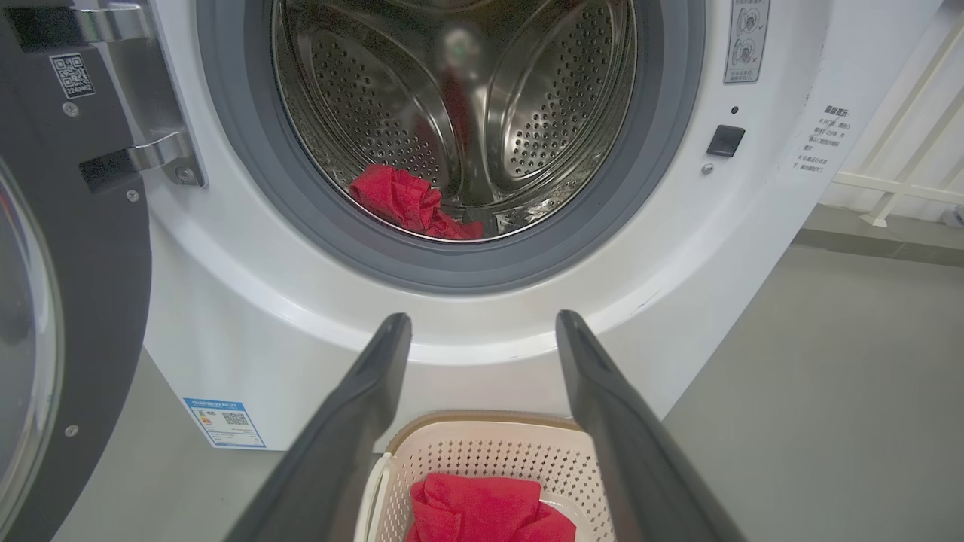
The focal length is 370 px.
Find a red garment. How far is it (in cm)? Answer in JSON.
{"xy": [470, 509], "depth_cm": 41.2}
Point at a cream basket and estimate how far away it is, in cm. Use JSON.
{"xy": [530, 446], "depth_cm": 44.3}
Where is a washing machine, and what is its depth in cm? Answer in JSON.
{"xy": [627, 130], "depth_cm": 28.1}
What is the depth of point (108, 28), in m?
0.185
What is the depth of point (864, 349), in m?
0.776
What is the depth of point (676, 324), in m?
0.355
